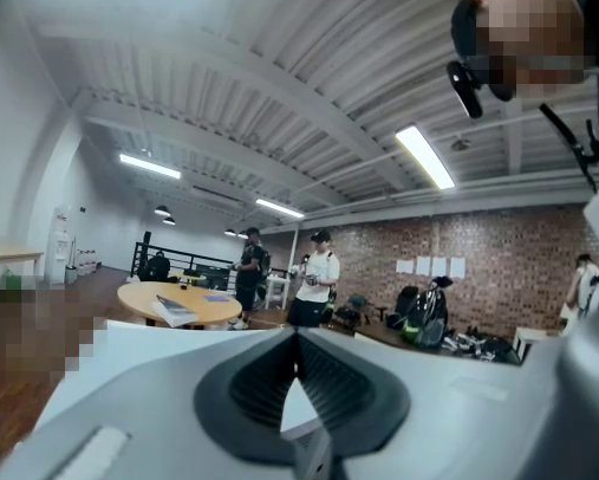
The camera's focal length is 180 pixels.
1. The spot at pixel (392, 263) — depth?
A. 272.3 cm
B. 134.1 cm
A
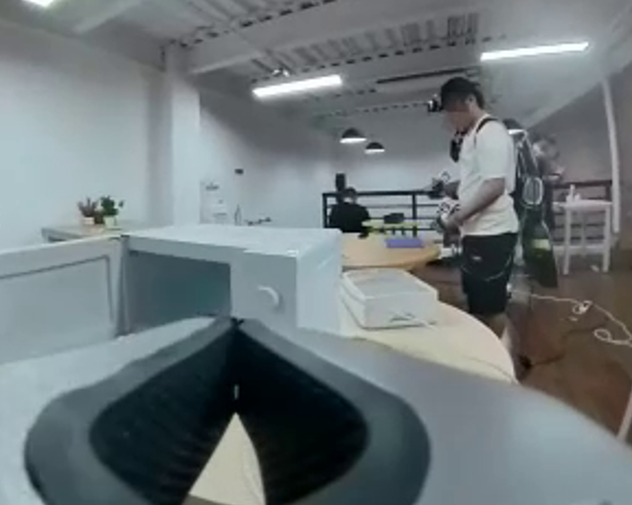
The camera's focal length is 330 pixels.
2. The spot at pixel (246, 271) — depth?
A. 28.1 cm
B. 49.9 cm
B
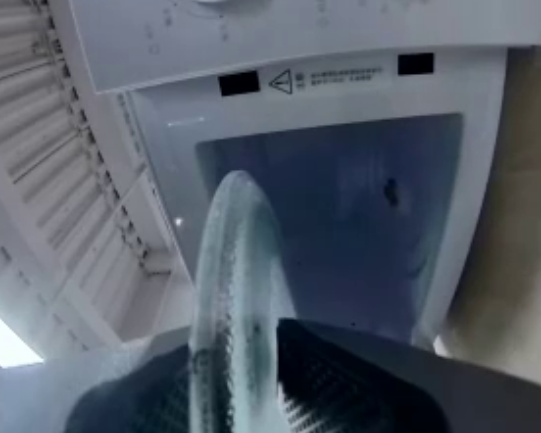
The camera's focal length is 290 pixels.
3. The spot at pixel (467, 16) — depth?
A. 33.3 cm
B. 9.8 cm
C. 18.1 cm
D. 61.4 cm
B
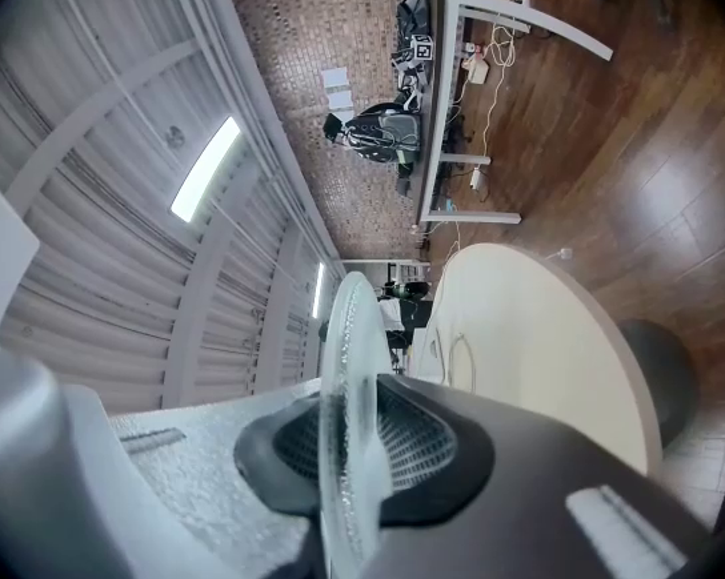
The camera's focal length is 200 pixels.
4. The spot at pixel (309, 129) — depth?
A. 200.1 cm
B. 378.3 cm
A
